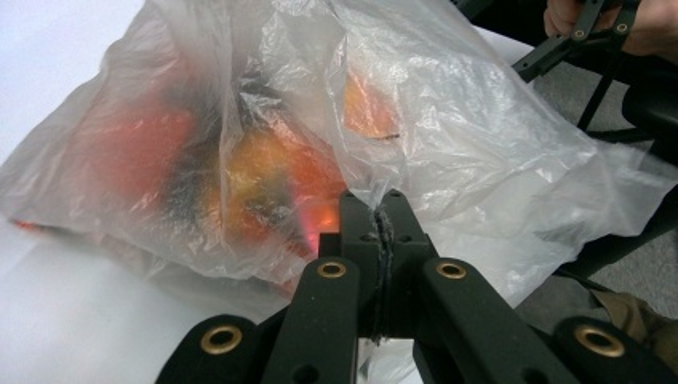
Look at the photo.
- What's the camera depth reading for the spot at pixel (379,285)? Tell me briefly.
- Estimated at 8 cm.
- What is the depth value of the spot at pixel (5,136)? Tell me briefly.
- Looks like 25 cm.
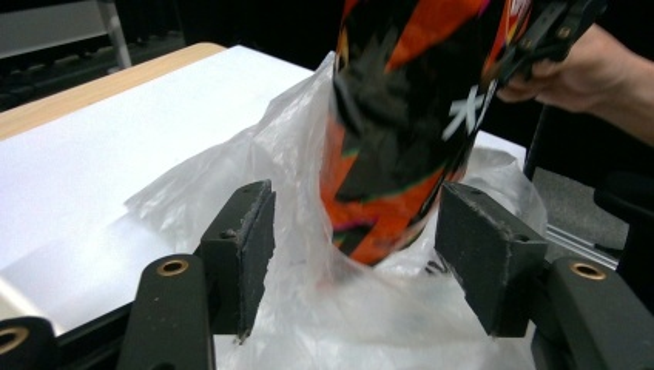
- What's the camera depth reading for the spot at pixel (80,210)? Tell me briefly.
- Estimated at 30 cm.
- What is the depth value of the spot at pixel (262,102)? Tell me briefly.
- Looks like 47 cm.
